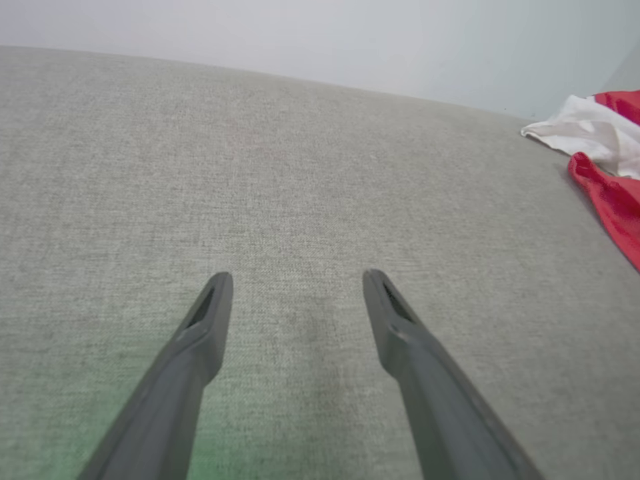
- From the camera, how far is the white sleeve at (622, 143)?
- 283 mm
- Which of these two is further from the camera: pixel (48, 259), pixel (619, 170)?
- Pixel (619, 170)
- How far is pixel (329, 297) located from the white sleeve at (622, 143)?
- 310 mm
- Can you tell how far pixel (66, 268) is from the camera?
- 124 mm
